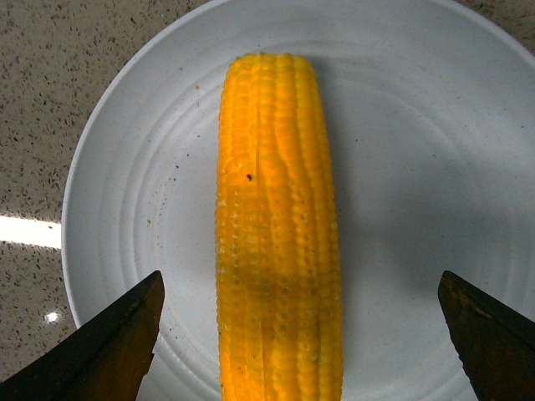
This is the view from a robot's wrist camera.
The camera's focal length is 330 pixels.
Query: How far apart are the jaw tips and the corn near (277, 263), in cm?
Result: About 1.3 centimeters.
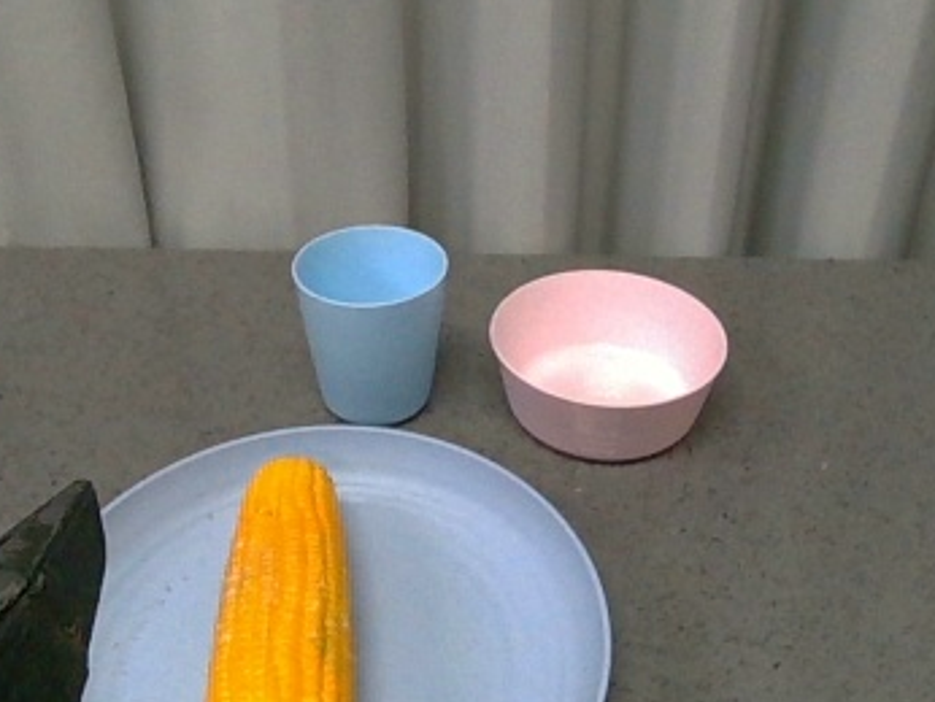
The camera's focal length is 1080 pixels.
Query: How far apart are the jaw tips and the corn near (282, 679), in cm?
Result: About 29.0 centimeters.
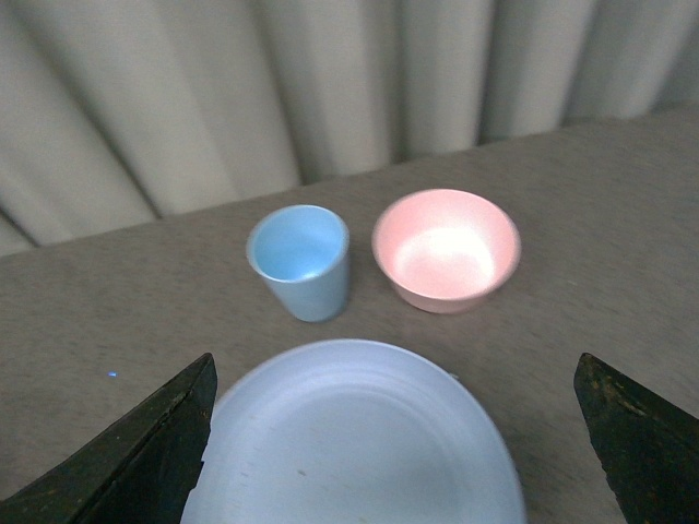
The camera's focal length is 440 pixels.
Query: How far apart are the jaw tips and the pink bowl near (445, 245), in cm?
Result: About 32.5 centimeters.
